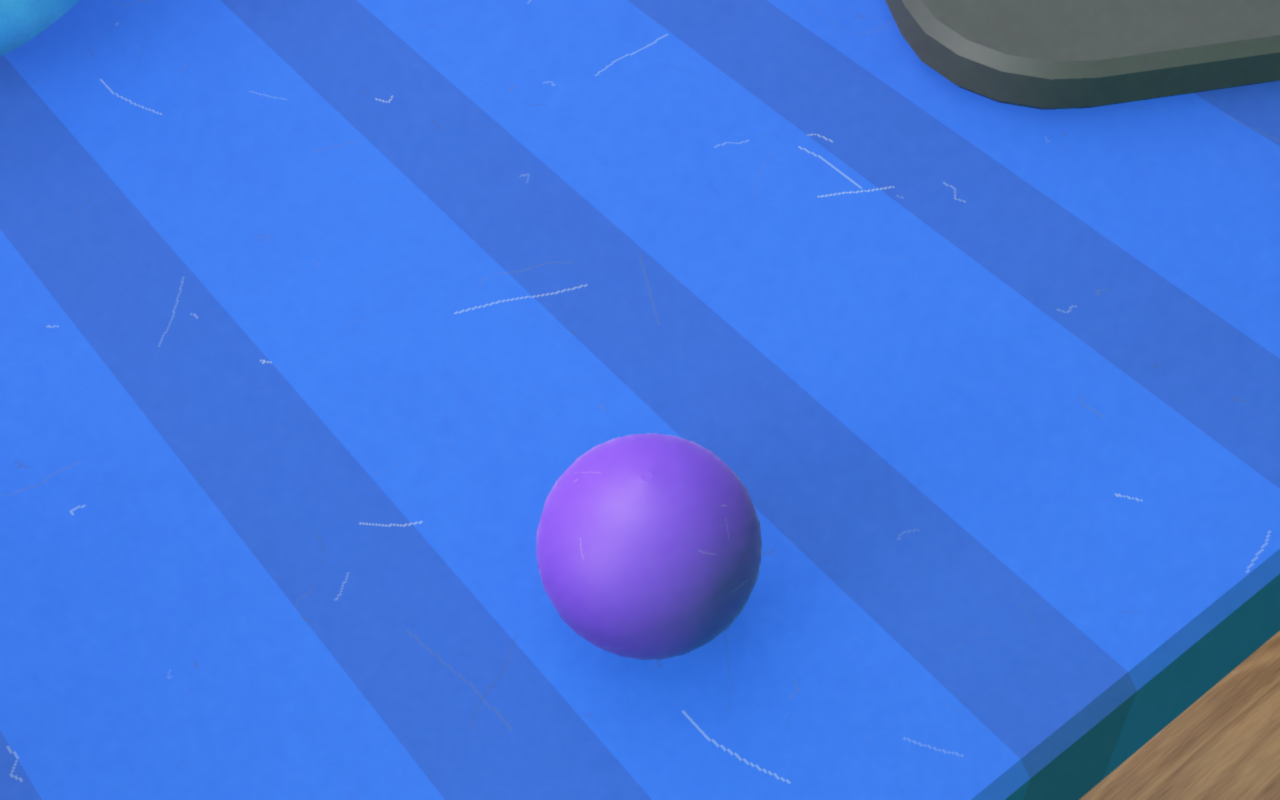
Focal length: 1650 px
What's the camera's distance to the ball? 19.1 centimetres
gripper aperture needed for the ball? 2.7 centimetres
